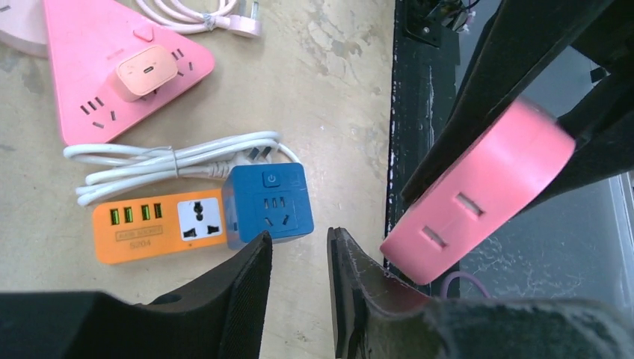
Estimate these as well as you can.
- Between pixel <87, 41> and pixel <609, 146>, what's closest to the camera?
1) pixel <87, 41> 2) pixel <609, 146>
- 2
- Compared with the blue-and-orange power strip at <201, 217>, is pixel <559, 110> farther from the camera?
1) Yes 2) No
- 1
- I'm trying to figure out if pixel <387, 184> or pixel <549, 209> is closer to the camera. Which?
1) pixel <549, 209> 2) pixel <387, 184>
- 2
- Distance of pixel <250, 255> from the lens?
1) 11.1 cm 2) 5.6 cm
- 1
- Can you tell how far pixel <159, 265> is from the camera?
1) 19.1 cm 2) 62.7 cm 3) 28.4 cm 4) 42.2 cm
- 3
